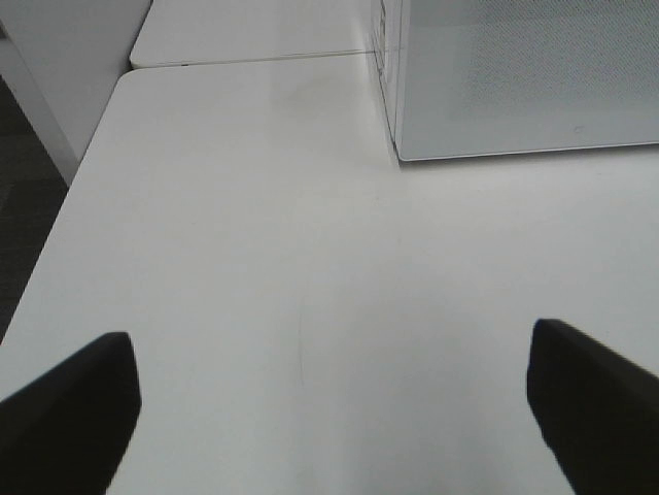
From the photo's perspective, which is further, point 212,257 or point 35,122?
point 35,122

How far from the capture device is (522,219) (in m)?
0.471

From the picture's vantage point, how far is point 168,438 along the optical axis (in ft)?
1.183

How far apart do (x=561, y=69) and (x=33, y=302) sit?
50.0 cm

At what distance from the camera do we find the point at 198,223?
19.60 inches

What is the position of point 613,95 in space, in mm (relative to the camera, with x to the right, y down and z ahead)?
(258, -117, 464)

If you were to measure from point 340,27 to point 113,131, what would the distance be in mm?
345

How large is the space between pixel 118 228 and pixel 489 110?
37.1 centimetres

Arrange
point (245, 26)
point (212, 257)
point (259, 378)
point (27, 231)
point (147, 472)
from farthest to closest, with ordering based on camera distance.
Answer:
point (27, 231) → point (245, 26) → point (212, 257) → point (259, 378) → point (147, 472)

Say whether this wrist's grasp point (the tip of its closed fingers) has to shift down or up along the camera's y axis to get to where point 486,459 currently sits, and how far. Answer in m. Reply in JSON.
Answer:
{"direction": "down", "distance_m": 0.122}

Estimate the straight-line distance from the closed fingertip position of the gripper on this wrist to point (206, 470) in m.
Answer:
0.273

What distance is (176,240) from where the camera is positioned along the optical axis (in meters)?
0.484

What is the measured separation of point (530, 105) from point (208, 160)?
13.08 inches

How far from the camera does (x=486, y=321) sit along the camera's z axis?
405 mm

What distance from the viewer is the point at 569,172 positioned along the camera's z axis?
50.6cm

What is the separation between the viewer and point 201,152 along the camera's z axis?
22.45 inches

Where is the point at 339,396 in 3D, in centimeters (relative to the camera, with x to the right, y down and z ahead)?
(0.8, 12.5, 37.2)

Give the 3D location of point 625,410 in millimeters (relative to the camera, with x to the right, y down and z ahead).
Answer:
(50, 31, 85)

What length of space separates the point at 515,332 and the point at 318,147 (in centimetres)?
28.1

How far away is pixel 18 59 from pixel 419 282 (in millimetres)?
421

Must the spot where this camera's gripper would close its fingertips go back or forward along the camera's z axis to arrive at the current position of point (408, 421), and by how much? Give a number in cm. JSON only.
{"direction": "forward", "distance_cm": 23.6}

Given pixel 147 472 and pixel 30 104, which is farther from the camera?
pixel 30 104

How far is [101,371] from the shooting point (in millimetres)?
102

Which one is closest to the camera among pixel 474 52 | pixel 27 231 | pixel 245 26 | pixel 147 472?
pixel 147 472

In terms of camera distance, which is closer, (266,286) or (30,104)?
(266,286)

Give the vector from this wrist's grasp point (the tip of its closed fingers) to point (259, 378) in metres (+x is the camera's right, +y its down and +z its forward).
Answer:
(-0.051, 0.084, 0.264)

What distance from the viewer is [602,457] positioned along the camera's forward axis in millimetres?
93
